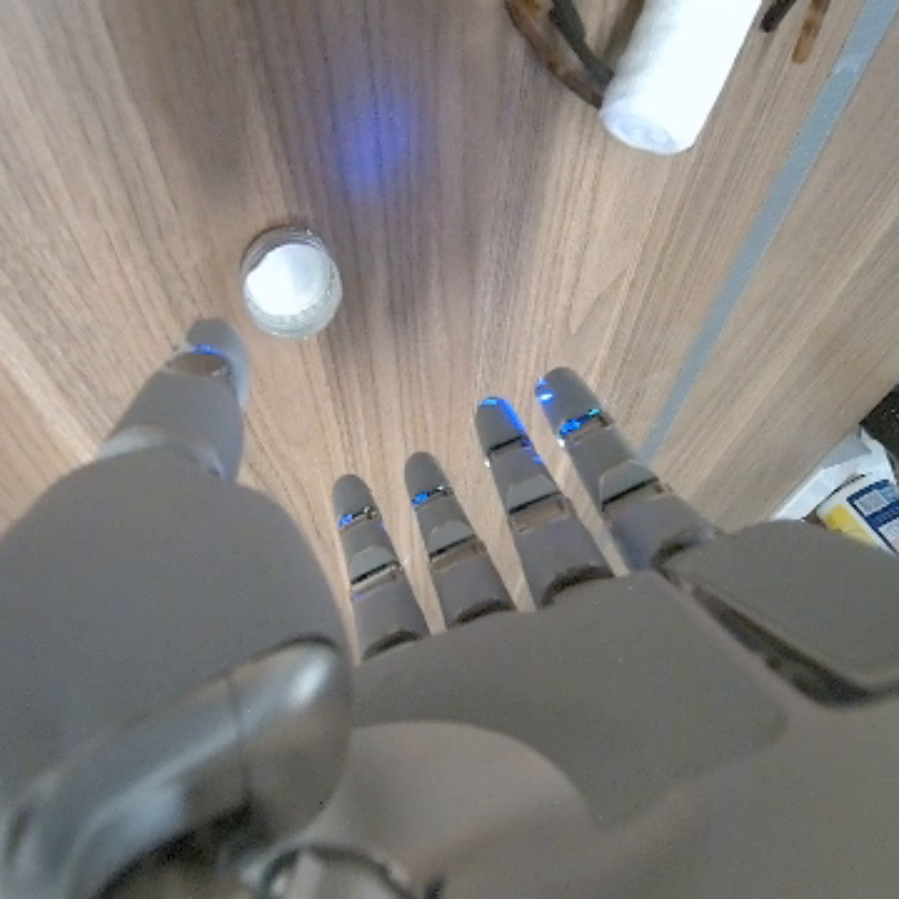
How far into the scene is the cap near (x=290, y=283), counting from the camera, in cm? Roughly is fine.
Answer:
20
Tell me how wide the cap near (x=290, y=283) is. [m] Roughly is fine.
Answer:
0.04
